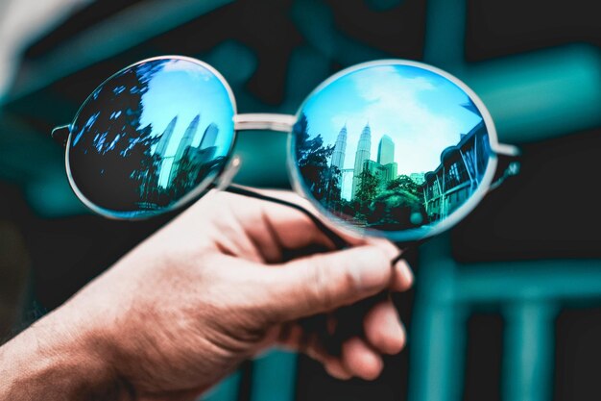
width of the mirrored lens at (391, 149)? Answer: approximately 53 millimeters
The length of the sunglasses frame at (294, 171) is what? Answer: approximately 130 millimeters
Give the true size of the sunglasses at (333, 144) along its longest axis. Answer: approximately 129 millimeters
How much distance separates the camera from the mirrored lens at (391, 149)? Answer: approximately 192 millimeters
